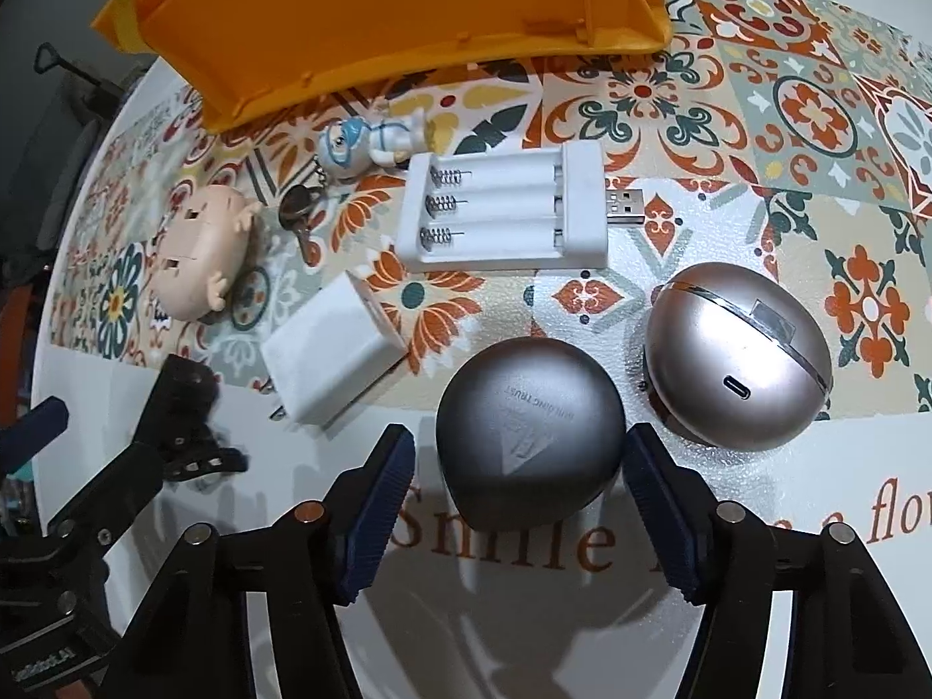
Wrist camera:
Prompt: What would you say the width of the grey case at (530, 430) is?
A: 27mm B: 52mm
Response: B

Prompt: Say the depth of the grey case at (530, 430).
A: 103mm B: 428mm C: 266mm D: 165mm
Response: A

